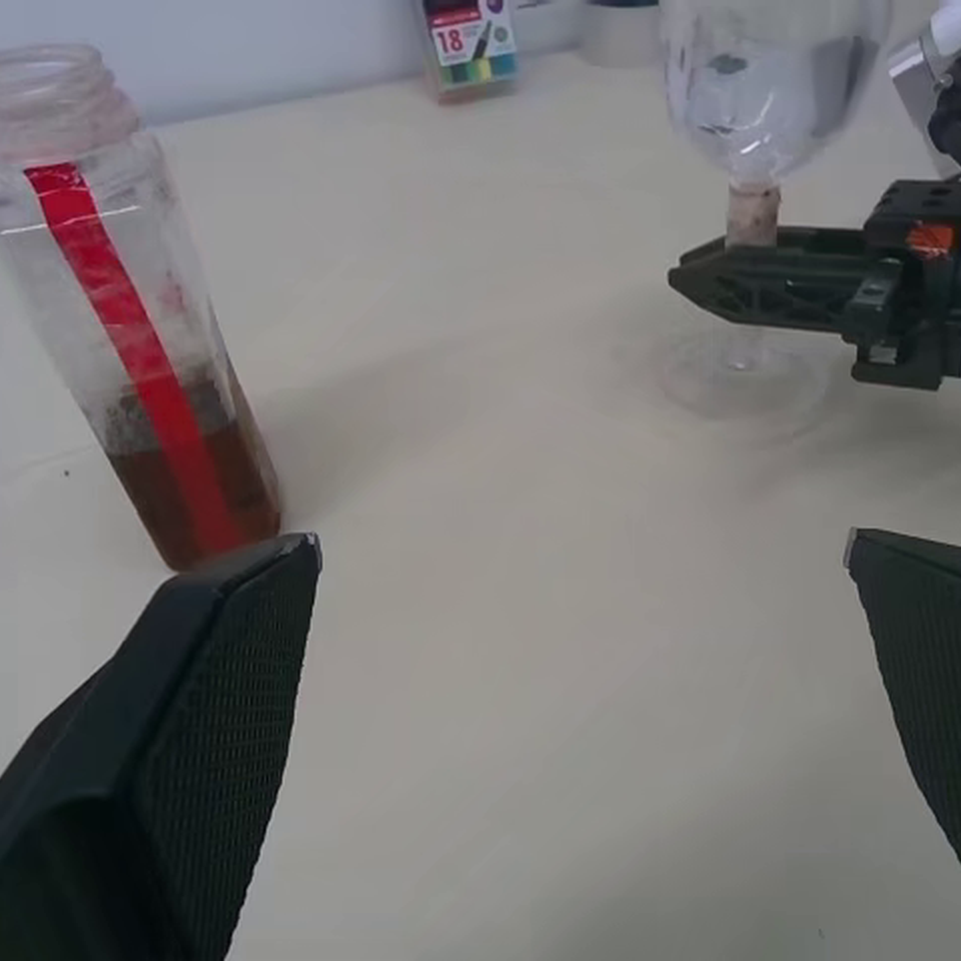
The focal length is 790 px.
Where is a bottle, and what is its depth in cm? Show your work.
Location: (83, 219)
Endpoints: (37, 329), (197, 272)
Size in the image = √((197 − 37)² + (329 − 272)²) = 170 px
Physical size ≈ 4.4 cm
Depth = focal length × physical size ÷ size in the image = 790 × 4.4 ÷ 170 = 20.4 cm
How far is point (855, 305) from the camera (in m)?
0.24
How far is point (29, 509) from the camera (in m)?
0.30
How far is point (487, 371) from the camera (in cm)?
35.8
